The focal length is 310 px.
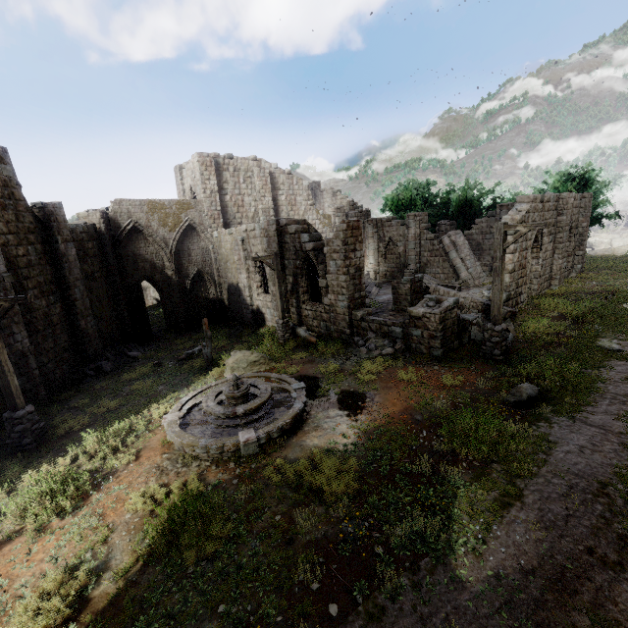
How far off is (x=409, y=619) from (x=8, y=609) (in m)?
6.18

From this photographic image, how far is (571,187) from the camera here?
27812 mm

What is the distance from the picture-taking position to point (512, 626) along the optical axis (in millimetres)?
4012

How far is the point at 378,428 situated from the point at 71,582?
6672mm

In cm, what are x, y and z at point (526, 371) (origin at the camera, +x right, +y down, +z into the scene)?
(695, 188, 1027)

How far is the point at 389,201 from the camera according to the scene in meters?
42.1

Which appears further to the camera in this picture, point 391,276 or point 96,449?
point 391,276

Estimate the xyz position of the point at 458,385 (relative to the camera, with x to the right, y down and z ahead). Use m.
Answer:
(4.59, 2.26, 9.97)

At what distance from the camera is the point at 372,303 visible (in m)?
20.5

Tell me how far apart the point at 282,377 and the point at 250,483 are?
176 inches

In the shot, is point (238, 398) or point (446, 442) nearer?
point (446, 442)

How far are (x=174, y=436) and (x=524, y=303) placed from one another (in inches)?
730

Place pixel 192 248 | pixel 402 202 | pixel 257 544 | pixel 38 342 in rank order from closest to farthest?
pixel 257 544, pixel 38 342, pixel 192 248, pixel 402 202

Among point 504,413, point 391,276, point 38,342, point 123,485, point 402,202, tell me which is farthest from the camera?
point 402,202

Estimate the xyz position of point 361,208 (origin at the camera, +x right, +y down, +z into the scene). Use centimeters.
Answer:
(553, -1226, 3650)

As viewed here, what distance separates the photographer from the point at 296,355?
14203mm

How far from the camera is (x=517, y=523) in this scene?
17.3ft

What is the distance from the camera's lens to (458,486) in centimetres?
625

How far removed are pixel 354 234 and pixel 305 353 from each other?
19.8 feet

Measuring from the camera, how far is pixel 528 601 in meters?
4.25

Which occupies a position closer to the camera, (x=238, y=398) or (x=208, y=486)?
(x=208, y=486)

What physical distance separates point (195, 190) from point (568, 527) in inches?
1150

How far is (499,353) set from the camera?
11172 mm
